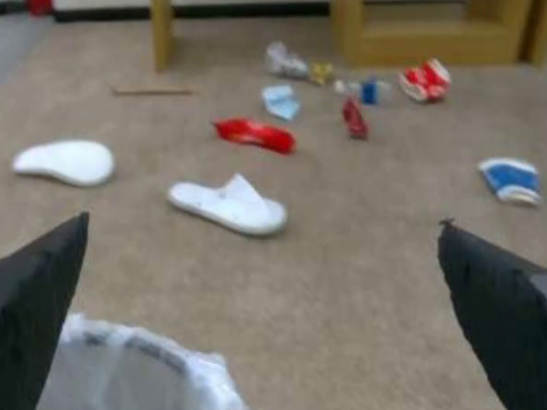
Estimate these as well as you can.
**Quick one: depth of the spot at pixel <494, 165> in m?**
1.064

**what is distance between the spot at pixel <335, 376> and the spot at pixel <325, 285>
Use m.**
0.162

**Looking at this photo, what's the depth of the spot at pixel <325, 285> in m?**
0.778

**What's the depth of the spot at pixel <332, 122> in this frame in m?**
1.270

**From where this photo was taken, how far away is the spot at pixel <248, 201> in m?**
0.890

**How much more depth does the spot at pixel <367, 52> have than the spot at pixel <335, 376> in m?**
0.939

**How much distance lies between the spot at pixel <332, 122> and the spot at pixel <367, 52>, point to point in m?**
0.402

